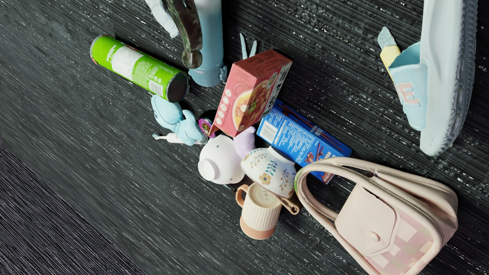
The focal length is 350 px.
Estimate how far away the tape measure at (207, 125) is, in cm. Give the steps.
Edges: (206, 110), (213, 138)
Actual size parallel to the image plane ≈ 5.8 cm
Size in pixels = √((213 − 206)² + (138 − 110)²) = 29 px
Depth = focal length × actual size / size in pixels = 350 × 5.8 / 29 = 70.0 cm
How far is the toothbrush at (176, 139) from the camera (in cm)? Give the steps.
Edges: (152, 136), (208, 140)
Actual size parallel to the image plane ≈ 14.0 cm
Size in pixels = √((208 − 152)² + (140 − 136)²) = 56 px
Depth = focal length × actual size / size in pixels = 350 × 14.0 / 56 = 87.5 cm
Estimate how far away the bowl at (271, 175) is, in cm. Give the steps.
Edges: (244, 158), (293, 193)
Actual size parallel to the image plane ≈ 11.2 cm
Size in pixels = √((293 − 244)² + (193 − 158)²) = 60 px
Depth = focal length × actual size / size in pixels = 350 × 11.2 / 60 = 65.3 cm
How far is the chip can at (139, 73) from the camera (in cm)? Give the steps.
Edges: (91, 44), (187, 92)
Actual size parallel to the image plane ≈ 22.8 cm
Size in pixels = √((187 − 91)² + (92 − 44)²) = 107 px
Depth = focal length × actual size / size in pixels = 350 × 22.8 / 107 = 74.6 cm
